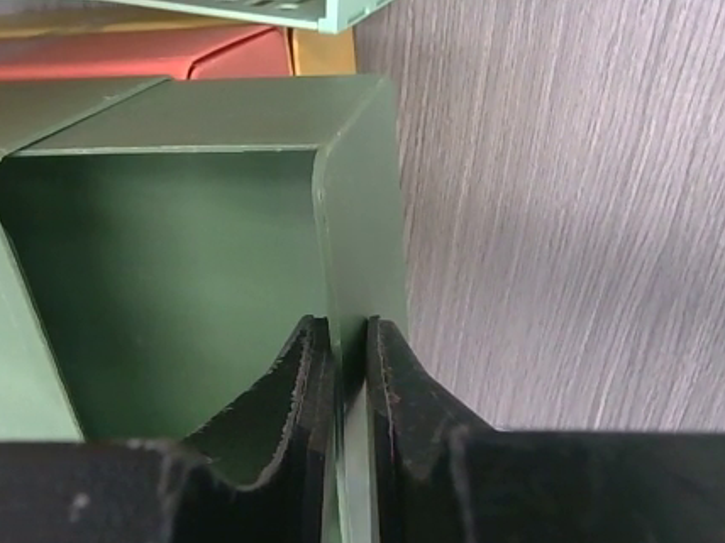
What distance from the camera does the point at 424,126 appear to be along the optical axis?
1.055 ft

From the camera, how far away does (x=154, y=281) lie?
20.9 cm

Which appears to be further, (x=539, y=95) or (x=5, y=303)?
(x=539, y=95)

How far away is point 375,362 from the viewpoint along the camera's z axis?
0.366 feet

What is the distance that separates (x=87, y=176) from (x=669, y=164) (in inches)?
9.56

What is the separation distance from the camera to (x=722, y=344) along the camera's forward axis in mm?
334

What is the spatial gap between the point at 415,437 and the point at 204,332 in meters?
0.14

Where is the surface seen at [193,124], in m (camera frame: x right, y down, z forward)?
(-0.036, -0.032, 0.143)

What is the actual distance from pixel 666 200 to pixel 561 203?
47 mm

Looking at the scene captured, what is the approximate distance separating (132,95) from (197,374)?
0.10 m

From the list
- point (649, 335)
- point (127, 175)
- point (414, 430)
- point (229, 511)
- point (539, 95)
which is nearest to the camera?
point (229, 511)

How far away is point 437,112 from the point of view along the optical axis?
0.32 meters

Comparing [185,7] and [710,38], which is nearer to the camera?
[185,7]

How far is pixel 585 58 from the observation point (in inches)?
11.19

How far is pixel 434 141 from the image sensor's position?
1.066 ft

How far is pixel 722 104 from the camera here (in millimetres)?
277

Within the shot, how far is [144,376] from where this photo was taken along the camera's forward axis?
0.23m

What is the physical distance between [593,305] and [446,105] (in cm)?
12.9

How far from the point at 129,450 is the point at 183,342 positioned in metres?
0.19

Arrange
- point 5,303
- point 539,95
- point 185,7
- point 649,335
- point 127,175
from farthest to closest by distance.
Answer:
point 649,335, point 539,95, point 185,7, point 127,175, point 5,303

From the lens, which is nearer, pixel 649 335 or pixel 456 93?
pixel 456 93

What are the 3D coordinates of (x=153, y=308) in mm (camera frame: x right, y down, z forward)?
(-67, 12, 214)

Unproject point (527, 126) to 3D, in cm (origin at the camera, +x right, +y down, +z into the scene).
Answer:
(7.7, -6.8, 30.7)
